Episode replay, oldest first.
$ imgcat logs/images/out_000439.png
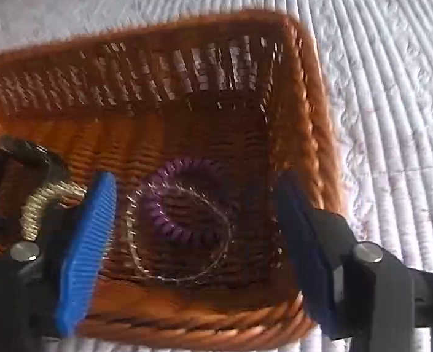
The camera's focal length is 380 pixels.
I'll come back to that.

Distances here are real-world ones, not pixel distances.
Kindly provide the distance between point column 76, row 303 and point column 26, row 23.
That's roughly 44 centimetres.
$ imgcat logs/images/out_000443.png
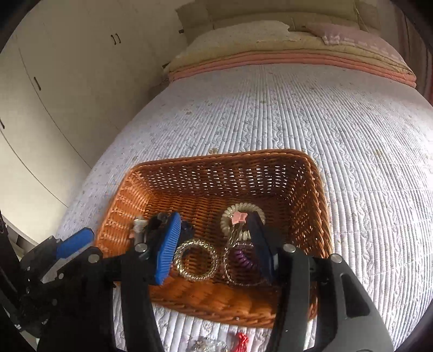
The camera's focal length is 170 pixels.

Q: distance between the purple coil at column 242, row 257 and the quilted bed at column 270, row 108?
The distance is about 36 centimetres.
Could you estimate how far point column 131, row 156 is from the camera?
Roughly 42 centimetres from the viewpoint.
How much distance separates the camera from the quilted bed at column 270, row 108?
Estimated at 39 centimetres.
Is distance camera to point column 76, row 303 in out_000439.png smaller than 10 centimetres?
Yes
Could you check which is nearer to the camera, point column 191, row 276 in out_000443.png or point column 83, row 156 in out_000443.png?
Point column 191, row 276 in out_000443.png, by the look of it.
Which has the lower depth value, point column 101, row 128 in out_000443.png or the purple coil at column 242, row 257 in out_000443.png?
I'd say the purple coil at column 242, row 257 in out_000443.png.
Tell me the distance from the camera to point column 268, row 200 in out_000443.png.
Around 22 centimetres.
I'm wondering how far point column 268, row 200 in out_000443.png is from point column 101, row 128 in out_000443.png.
Somewhere around 134 centimetres.
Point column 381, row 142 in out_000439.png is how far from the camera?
About 23 centimetres from the camera.
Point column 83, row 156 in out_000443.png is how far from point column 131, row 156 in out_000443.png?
I get 89 centimetres.
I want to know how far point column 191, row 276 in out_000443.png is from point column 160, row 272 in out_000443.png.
approx 12 centimetres
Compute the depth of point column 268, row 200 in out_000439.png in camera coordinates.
Around 21 centimetres.
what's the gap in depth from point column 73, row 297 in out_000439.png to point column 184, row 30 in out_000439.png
Roughly 14 centimetres farther from the camera.
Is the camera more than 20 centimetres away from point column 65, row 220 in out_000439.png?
No
